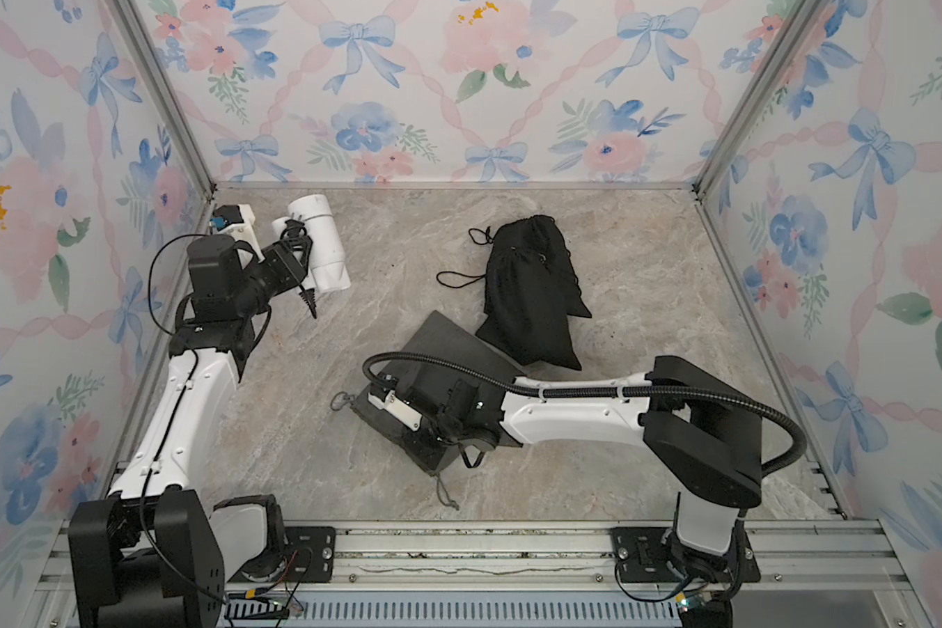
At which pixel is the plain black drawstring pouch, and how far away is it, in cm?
(546, 241), 102.6 cm
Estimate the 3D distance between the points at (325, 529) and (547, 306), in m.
0.502
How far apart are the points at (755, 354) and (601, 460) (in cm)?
37.8
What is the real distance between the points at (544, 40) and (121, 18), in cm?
75.8
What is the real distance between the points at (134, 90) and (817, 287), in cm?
128.5
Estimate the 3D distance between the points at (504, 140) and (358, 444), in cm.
70.3
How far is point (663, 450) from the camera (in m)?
0.456
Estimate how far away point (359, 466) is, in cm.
83.7
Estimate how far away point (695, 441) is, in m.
0.462
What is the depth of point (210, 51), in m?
1.000
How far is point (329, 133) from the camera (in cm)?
115.0
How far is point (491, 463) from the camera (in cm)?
84.1
